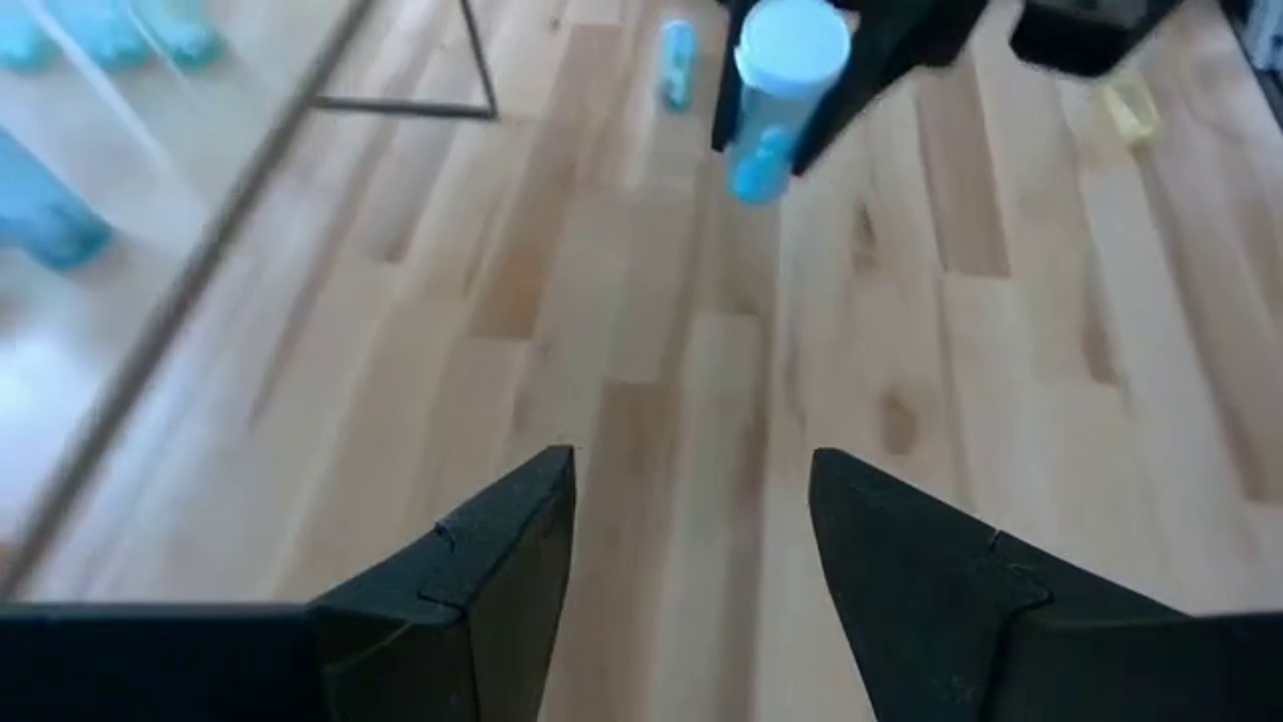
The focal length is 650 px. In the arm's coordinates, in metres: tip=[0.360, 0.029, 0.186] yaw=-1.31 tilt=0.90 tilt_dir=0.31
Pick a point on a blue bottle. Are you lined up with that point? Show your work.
Blue bottle: pixel (51, 223)
Going straight down, the gripper lands at: (696, 652)
Error right in the image ≈ -0.199 m
Error up in the image ≈ 0.102 m
Image right, in the arm's axes = (cos(yaw), sin(yaw)) = (cos(-1.31), sin(-1.31)) = (0.258, -0.966)
Image up, in the arm's axes = (-sin(yaw), cos(yaw)) = (0.966, 0.258)
Move = error right × image right + error up × image up = -0.199 × (0.258, -0.966) + 0.102 × (0.966, 0.258) = (0.047, 0.219) m
New position = tip + move = (0.360, 0.029) + (0.047, 0.219) = (0.407, 0.248) m
Distance to move = √(0.047² + 0.219²) = 0.224 m
Lined up (within 0.02 m)? 0.224 ≥ 0.02, so no
